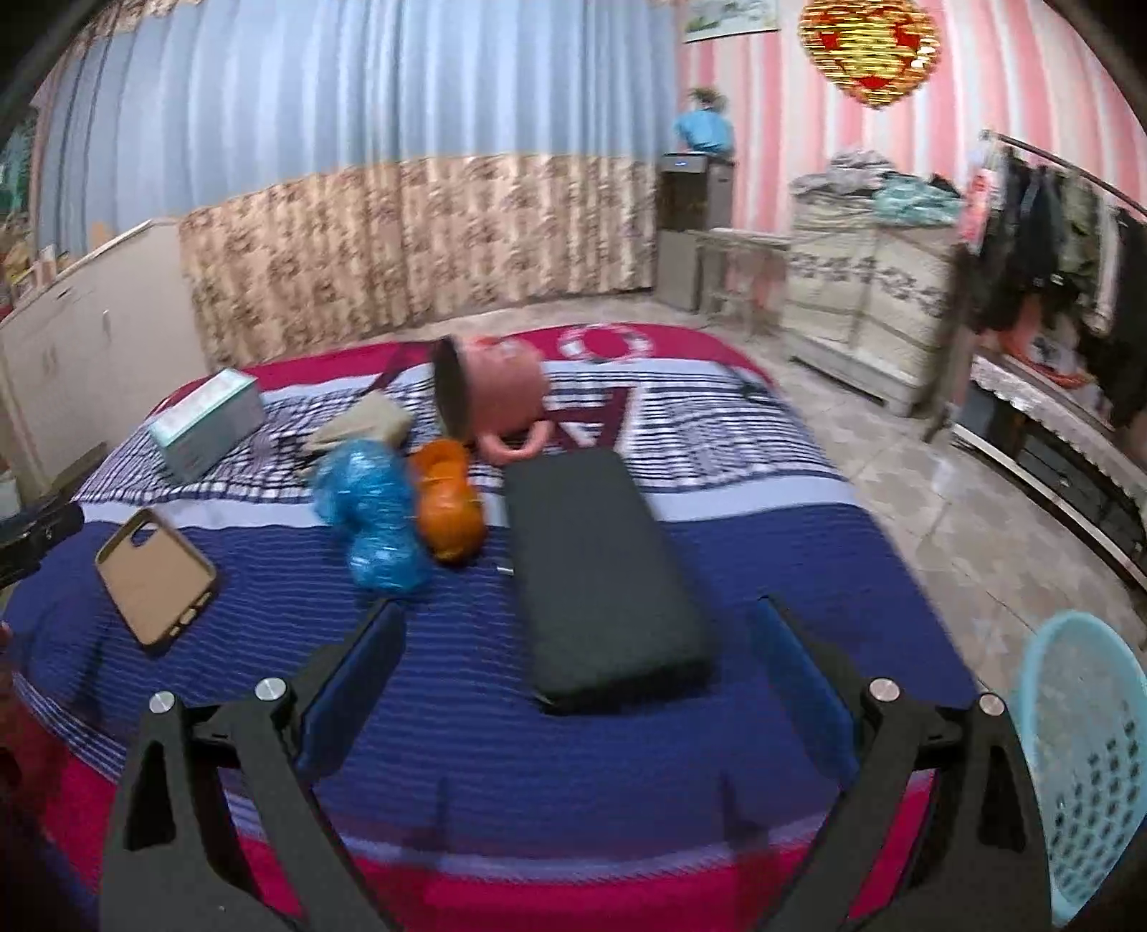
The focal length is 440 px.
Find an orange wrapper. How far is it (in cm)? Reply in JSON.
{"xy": [449, 499], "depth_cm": 21.9}
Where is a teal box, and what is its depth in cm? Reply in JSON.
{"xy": [208, 424], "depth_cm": 27.6}
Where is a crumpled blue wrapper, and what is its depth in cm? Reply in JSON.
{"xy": [373, 506], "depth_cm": 20.9}
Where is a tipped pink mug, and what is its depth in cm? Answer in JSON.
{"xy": [492, 398], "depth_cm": 28.0}
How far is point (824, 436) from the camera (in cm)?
134.1
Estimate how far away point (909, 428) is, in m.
1.42
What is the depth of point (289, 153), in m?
1.36
